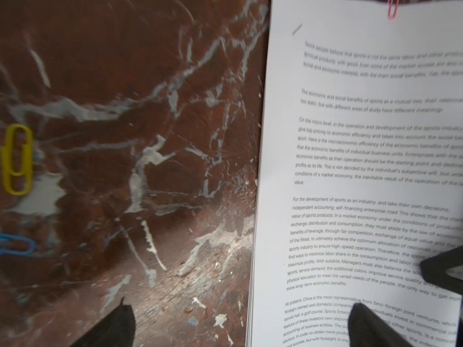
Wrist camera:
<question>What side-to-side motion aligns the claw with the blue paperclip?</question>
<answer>Left by 104 mm</answer>
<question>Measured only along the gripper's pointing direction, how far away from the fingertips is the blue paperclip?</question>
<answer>14 mm</answer>
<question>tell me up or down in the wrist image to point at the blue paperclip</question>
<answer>Up</answer>
